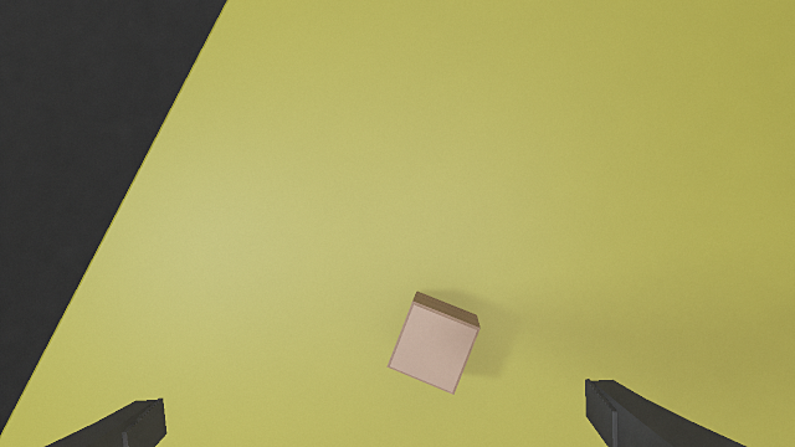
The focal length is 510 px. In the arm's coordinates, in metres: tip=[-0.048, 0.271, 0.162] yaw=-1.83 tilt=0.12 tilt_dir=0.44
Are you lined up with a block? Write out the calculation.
Block: pixel (435, 343)
Going straight down, the gripper lands at: (406, 323)
Error right in the image ≈ 0.011 m
Error up in the image ≈ -0.009 m
Image right, in the arm's axes = (cos(yaw), sin(yaw)) = (cos(-1.83), sin(-1.83)) = (-0.256, -0.967)
Image up, in the arm's axes = (-sin(yaw), cos(yaw)) = (0.967, -0.256)
Move = error right × image right + error up × image up = 0.011 × (-0.256, -0.967) + (-0.009) × (0.967, -0.256) = (-0.012, -0.008) m
New position = tip + move = (-0.048, 0.271) + (-0.012, -0.008) = (-0.060, 0.263) m
Length of the move = √((-0.012)² + (-0.008)²) = 0.014 m
Lined up (within 0.02 m)? 0.014 < 0.02, so yes
